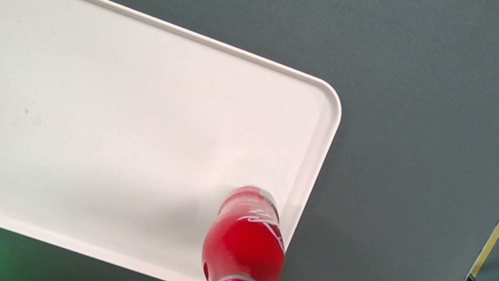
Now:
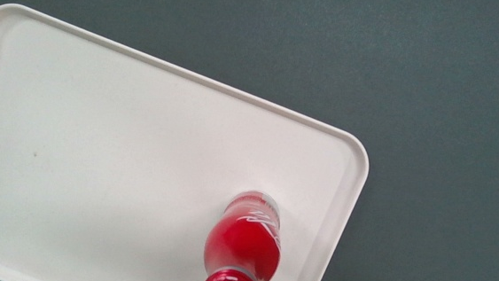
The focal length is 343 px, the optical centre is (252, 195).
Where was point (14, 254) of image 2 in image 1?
[18, 206]
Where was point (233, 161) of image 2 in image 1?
[215, 111]
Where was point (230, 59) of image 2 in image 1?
[208, 10]
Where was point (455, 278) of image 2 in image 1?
[420, 213]
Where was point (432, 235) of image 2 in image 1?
[401, 174]
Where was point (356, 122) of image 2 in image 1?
[330, 69]
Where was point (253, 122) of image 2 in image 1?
[232, 72]
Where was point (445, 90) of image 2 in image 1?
[414, 36]
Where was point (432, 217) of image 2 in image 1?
[400, 158]
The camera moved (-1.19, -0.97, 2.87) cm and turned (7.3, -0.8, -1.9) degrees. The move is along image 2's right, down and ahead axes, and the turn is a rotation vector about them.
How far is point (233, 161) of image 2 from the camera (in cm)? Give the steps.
In image 1: (215, 111)
Lens distortion: small
Without the rotation = (215, 111) rotated by (-7.3, 0.8, 1.9) degrees = (223, 155)
Parallax in x = 223 - 233 = -10 px
Pixels from centre = 223 - 252 = -29 px
Depth = (focal length * move right - pixels from centre * move ahead) / parallax = (343 * (-1.19) - (-29) * 2.87) / (-10) = (-408.17 - (-83.23)) / (-10) = -324.94 / (-10) = 32.5 cm
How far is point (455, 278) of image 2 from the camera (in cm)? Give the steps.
In image 1: (420, 213)
Lens distortion: small
Without the rotation = (420, 213) rotated by (-7.3, 0.8, 1.9) degrees = (427, 263)
Parallax in x = 427 - 455 = -28 px
Pixels from centre = 427 - 252 = 175 px
Depth = (focal length * move right - pixels from centre * move ahead) / parallax = (343 * (-1.19) - 175 * 2.87) / (-28) = (-408.17 - 502.25) / (-28) = -910.42 / (-28) = 32.5 cm
